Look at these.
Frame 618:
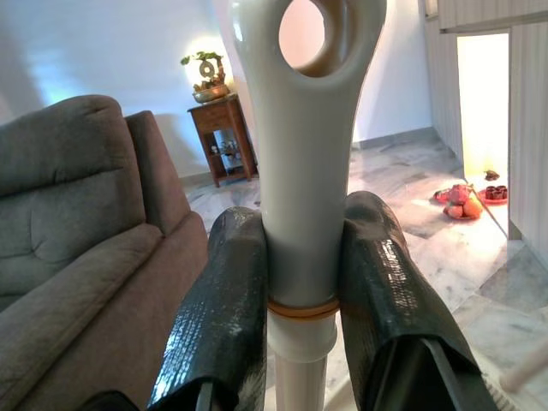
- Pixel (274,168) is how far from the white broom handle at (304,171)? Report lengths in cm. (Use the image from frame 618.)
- 0.7 cm
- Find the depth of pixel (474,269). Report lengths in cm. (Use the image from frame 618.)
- 117.1 cm
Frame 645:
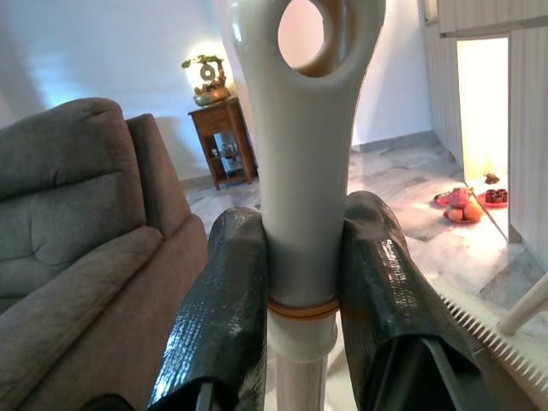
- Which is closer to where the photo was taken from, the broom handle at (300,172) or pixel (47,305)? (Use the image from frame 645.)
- The broom handle at (300,172)
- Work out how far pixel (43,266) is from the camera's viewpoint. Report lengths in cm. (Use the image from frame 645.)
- 92.3 cm
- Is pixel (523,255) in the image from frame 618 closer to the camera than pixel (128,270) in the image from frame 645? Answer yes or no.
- No
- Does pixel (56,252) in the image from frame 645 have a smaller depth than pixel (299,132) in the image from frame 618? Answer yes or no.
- No
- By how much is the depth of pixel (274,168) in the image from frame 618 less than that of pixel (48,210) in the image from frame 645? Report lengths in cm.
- 82.5 cm
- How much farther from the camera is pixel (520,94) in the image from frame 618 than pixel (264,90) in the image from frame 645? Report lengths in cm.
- 92.0 cm
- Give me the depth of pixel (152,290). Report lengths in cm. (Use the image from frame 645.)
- 88.3 cm
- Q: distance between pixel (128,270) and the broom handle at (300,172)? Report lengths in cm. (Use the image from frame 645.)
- 85.7 cm
